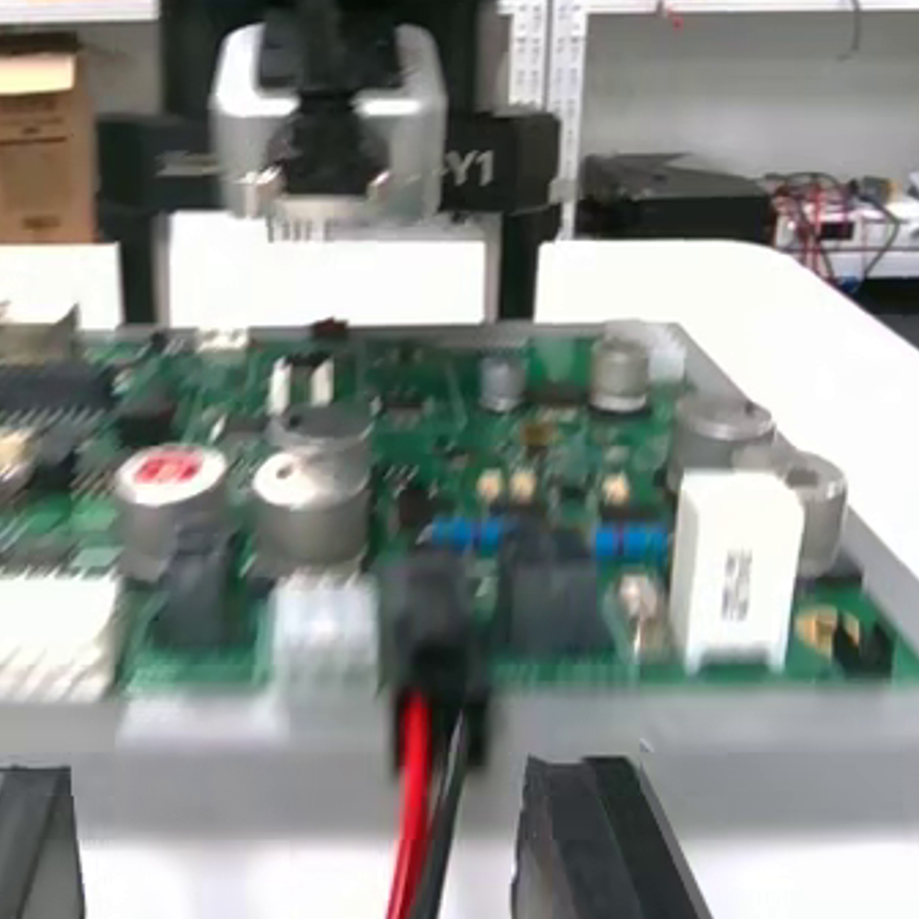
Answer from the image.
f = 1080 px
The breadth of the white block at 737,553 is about 0.017 meters.
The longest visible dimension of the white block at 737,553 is 0.028 meters.
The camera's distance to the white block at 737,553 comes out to 0.162 meters.
